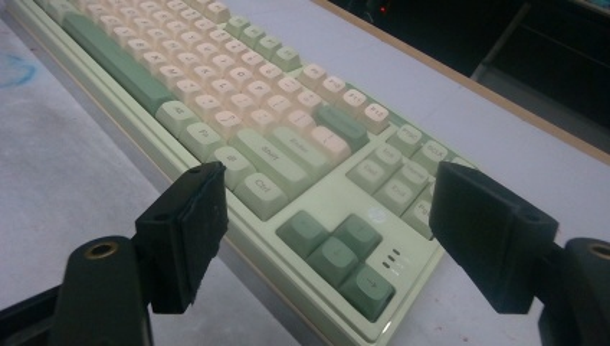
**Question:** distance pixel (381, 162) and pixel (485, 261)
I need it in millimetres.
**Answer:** 110mm

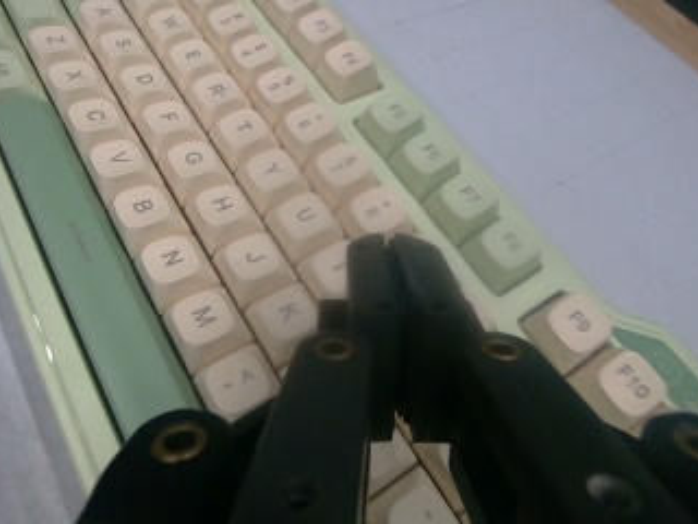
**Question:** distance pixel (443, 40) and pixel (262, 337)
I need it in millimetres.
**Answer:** 196mm

